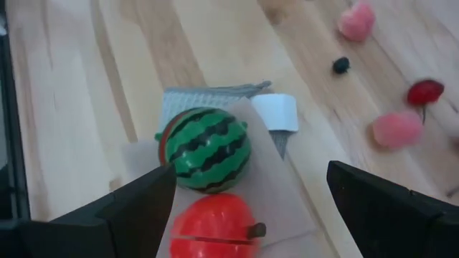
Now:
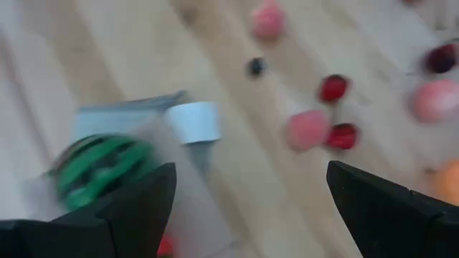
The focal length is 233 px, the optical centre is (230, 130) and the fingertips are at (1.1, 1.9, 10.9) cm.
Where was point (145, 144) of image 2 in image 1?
[242, 121]
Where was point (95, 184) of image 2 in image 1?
[208, 148]
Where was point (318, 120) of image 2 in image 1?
[406, 122]
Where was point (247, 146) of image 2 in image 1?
[325, 141]
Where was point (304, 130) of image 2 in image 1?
[389, 132]
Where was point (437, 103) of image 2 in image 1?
out of view
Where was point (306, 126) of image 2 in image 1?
[392, 128]
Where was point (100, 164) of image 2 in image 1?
[214, 130]
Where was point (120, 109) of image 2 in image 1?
[207, 92]
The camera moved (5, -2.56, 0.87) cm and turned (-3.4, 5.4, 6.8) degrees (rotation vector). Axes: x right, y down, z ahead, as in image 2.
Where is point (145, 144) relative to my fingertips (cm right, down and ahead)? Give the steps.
In image 1: (242, 121)
Lens distortion: small
Corrected for the turn = (242, 121) rotated by (3.4, -5.4, -6.8) degrees = (218, 107)
Shift in x = 218 − 145 = 73 px
Pixels from centre = 218 − 230 = -12 px
Depth = (focal length × move right − pixels from centre × move ahead) / shift = (233 × 5 − (-12) × 0.87) / 73 = (1165 − (-10.44)) / 73 = 1175.44 / 73 = 16.1 cm
Right of the camera = (x − centre x) × depth / focal length = (145 − 230) × 16.1 / 233 = -5.9 cm
Down from the camera = (y − centre y) × depth / focal length = (144 − 130) × 16.1 / 233 = 1.0 cm
From the fingertips = (right, down, depth) − fingertips = (-5.9, 1.0, 16.1) − (1.1, 1.9, 10.9) = (-7.0, -0.9, 5.2) cm
Between the fingers? no
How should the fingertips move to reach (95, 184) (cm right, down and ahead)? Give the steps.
In image 1: (208, 148)
Lens distortion: small
Corrected for the turn = (208, 148) rotated by (3.4, -5.4, -6.8) degrees = (187, 138)
Shift in x = 187 − 95 = 92 px
Pixels from centre = 187 − 230 = -43 px
Depth = (focal length × move right − pixels from centre × move ahead) / shift = (233 × 5 − (-43) × 0.87) / 92 = (1165 − (-37.41)) / 92 = 1202.41 / 92 = 13.1 cm
Right of the camera = (x − centre x) × depth / focal length = (95 − 230) × 13.1 / 233 = -7.6 cm
Down from the camera = (y − centre y) × depth / focal length = (184 − 130) × 13.1 / 233 = 3.0 cm
From the fingertips = (right, down, depth) − fingertips = (-7.6, 3.0, 13.1) − (1.1, 1.9, 10.9) = (-8.7, 1.1, 2.2) cm
Between the fingers? no
